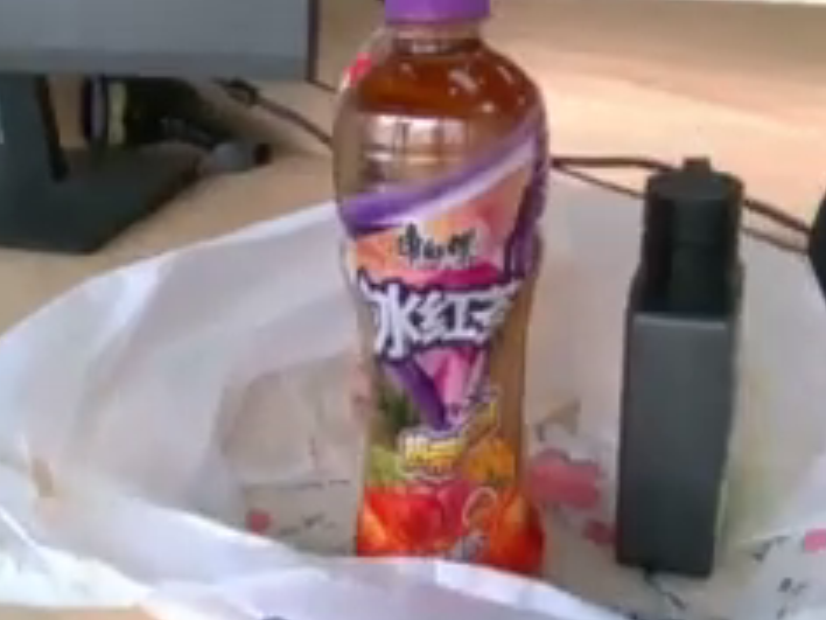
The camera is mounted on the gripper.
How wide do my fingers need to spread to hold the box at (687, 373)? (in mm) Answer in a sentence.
From the image, the width of the box at (687, 373) is estimated at 36 mm.
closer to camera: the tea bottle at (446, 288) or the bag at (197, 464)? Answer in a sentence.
Comparing the tea bottle at (446, 288) with the bag at (197, 464), the nearer to the camera is the tea bottle.
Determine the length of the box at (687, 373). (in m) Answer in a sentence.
The longest measurement of the box at (687, 373) is around 0.15 m.
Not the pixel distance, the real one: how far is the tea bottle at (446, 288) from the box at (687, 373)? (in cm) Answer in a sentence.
The 3D distance between the tea bottle at (446, 288) and the box at (687, 373) comes to 11 cm.
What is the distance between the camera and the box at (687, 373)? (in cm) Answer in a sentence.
Looking through the camera, the box at (687, 373) is about 38 cm away.
